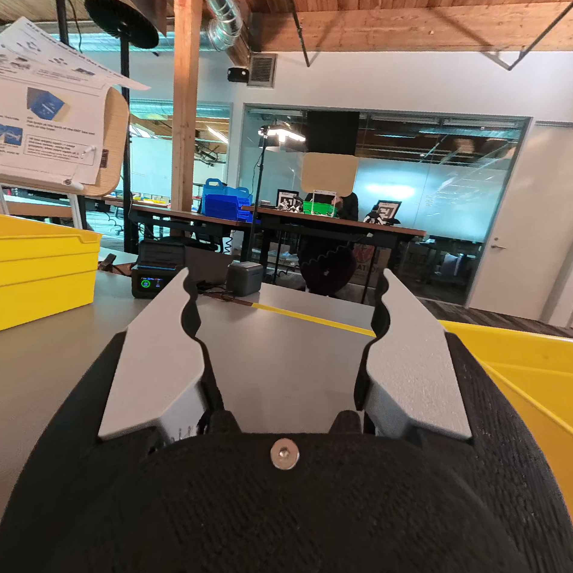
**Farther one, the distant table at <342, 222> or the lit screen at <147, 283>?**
the distant table

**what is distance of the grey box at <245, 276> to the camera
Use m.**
0.47 m

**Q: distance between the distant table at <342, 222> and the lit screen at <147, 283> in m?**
1.36 m

